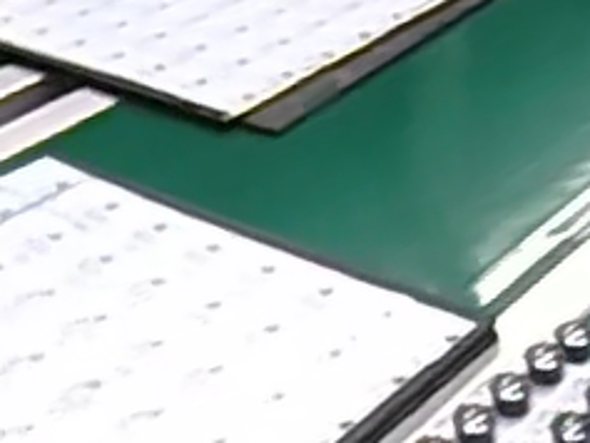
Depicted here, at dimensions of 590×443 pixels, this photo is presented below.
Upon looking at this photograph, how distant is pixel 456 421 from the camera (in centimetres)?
76.2

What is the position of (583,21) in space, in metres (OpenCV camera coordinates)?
(0.314, -0.219, 1.615)

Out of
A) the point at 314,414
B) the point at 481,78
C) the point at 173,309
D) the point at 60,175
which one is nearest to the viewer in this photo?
the point at 314,414

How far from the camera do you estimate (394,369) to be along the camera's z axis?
80.8 centimetres

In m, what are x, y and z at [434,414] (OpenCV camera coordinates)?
(0.072, 0.100, 0.770)

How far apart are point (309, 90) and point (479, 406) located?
0.402m

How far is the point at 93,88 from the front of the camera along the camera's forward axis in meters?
1.142

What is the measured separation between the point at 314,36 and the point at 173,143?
166 mm

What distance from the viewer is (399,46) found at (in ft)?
3.873

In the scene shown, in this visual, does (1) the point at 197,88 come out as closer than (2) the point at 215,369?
No

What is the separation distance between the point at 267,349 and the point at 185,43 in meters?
0.441

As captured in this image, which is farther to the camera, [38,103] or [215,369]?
[38,103]

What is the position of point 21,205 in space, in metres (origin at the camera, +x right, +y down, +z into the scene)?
(-0.173, -0.010, 0.982)

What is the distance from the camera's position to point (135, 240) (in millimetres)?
934

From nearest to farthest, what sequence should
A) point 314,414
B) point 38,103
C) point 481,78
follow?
point 314,414 → point 38,103 → point 481,78

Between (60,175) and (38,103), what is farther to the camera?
(38,103)

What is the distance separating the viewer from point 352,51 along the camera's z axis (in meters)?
1.165

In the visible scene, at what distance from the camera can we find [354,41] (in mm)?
1186

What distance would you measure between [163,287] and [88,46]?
38.3 centimetres

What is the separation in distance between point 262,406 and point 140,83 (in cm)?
42.4

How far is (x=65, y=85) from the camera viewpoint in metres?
1.147

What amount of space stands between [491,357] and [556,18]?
2.757ft

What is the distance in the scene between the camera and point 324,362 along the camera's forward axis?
2.640 feet
